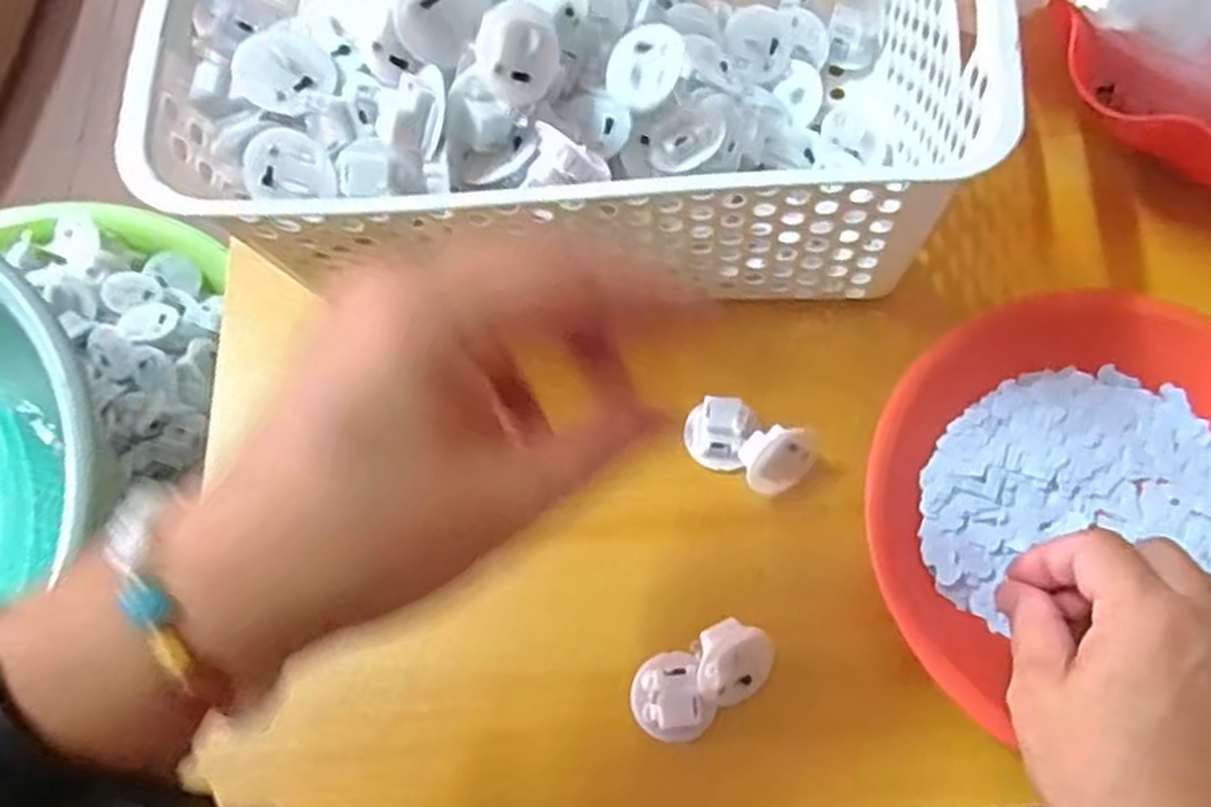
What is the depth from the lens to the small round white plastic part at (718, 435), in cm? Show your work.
Opposite edges: (683, 429), (762, 428)
Physical size across the line of sight: about 3.3 cm
Size in pixels = sqrt((762 - 683)^2 + (429 - 428)^2) = 79 px
Focal length: about 900 px
Depth = focal length * physical size / size in pixels = 900 * 3.3 / 79 = 37.6 cm
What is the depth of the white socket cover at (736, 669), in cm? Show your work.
Opposite edges: (730, 618), (730, 708)
Physical size across the line of sight: about 3.5 cm
Size in pixels = 708 - 618 = 90 px
Depth = focal length * physical size / size in pixels = 900 * 3.5 / 90 = 35.0 cm
